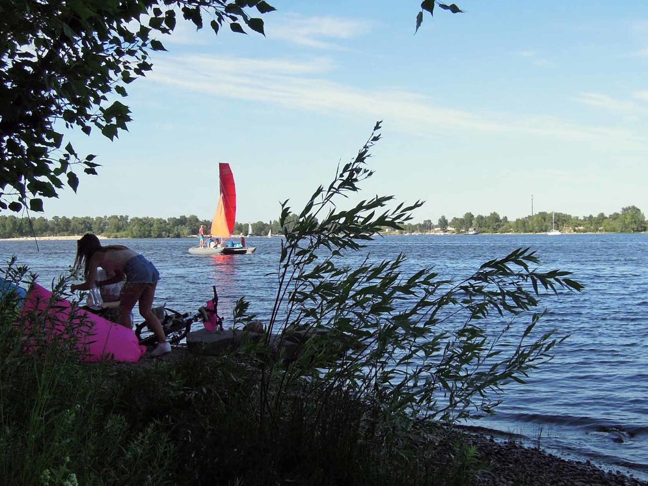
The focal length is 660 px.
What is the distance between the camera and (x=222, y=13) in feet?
16.6

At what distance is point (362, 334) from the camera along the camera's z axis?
15.2ft

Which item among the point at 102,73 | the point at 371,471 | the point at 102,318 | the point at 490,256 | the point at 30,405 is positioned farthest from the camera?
the point at 490,256

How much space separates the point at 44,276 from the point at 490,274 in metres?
37.6

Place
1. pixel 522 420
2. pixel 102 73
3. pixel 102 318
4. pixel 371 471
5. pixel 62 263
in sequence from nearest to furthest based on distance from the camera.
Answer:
pixel 371 471 → pixel 102 73 → pixel 102 318 → pixel 522 420 → pixel 62 263

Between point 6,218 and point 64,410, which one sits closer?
point 64,410

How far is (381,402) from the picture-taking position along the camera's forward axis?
15.7 ft

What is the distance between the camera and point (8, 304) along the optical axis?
3.82 metres

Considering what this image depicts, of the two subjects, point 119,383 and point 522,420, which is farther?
point 522,420

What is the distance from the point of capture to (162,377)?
4369 millimetres

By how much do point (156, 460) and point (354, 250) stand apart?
2502 mm

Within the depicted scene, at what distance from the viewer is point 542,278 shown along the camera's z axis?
15.3 ft

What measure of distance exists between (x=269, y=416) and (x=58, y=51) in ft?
9.63

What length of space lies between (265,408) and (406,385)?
1.20 m

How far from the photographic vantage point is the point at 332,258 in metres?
4.91

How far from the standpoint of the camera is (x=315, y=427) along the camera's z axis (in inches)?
170

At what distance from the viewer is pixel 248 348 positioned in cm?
449

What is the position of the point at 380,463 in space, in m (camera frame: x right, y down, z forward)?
(0.36, 1.39, 4.18)

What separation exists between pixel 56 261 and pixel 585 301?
51.5 metres

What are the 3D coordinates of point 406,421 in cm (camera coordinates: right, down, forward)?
(57, 124, 460)

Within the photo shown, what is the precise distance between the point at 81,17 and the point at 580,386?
11460 mm

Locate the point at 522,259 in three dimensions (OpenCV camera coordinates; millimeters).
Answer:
(1466, 125, 4894)

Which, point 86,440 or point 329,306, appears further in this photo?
point 329,306
